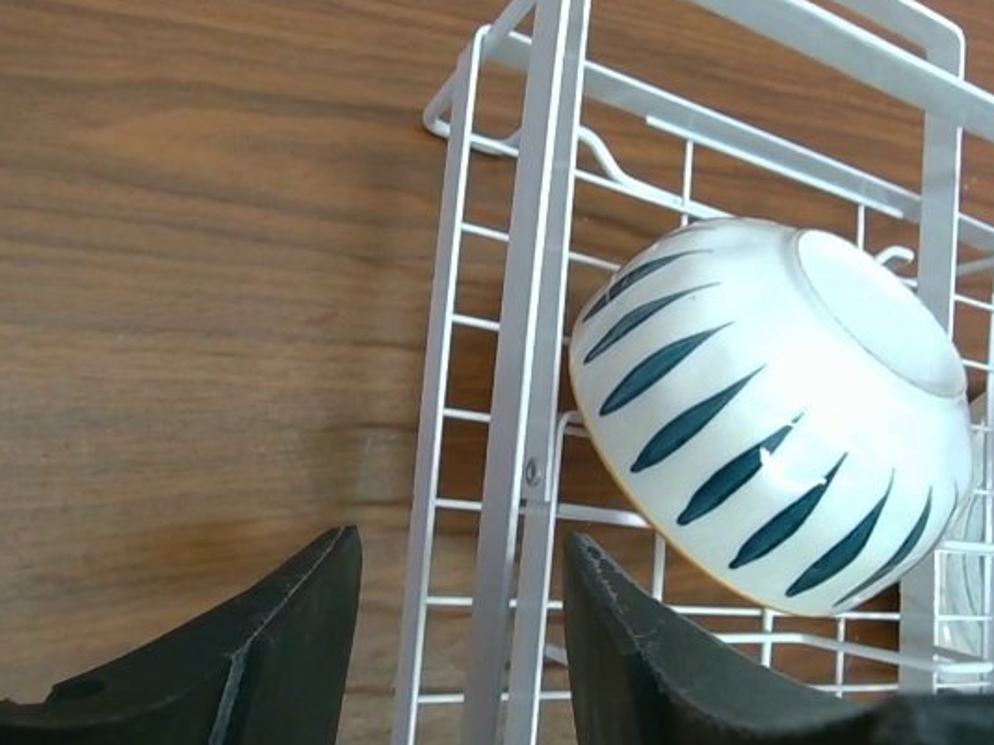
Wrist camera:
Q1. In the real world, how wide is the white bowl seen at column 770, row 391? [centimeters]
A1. 9.6 centimeters

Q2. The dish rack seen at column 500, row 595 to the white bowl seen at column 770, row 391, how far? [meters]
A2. 0.070 meters

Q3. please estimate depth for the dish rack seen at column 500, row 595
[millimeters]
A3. 143 millimeters

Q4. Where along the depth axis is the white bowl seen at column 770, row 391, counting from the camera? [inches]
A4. 5.9 inches

